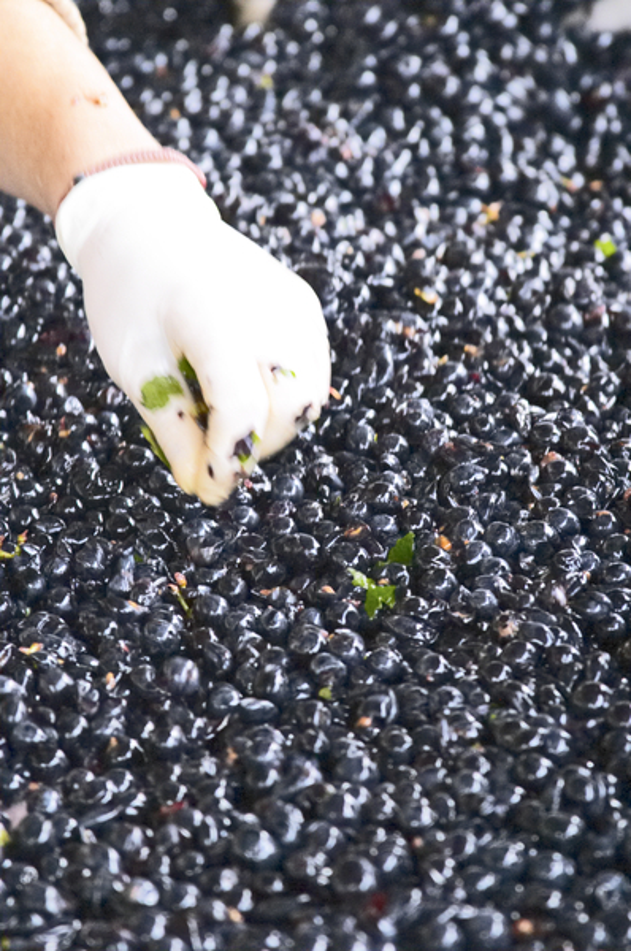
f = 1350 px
[request] Looking at this photo, is the point at column 355, row 271 or the point at column 110, row 165 farther from where the picture was taken?
[reply] The point at column 355, row 271.
[request] Does the gap between the lens and the white latex glove exceed 90 centimeters?
[reply] No.
[request] How far away from the viewer does the point at column 271, row 614 sit?
[reply] Around 59.7 centimeters.
[request] Not the pixel distance, the real one: how far is the white latex glove at column 195, row 319 from the point at column 355, row 271?
[reply] Around 20.5 centimeters.
[request] Determine the distance from the point at column 271, row 614 to the point at column 110, row 165.
[reply] Around 22.5 centimeters.
[request] Find the distance between the point at column 217, row 398 and the camera.
[reply] Around 57.6 centimeters.
